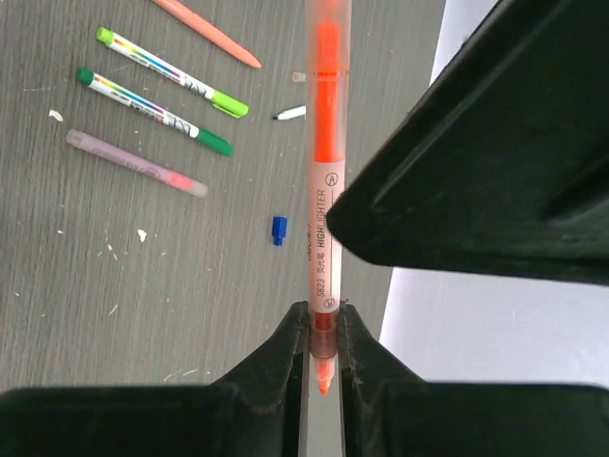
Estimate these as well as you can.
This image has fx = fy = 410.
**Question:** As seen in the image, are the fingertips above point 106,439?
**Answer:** Yes.

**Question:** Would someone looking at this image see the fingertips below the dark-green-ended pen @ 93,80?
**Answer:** Yes.

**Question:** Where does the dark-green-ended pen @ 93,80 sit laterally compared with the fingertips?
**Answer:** Maybe 15.9 cm left.

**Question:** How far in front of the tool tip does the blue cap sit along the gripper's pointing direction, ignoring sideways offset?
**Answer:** The blue cap is 24.4 cm ahead.

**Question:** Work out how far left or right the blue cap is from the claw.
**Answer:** Maybe 5.0 cm left.

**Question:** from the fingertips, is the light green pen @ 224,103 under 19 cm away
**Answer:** no

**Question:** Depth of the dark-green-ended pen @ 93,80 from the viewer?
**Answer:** 27.9 cm.

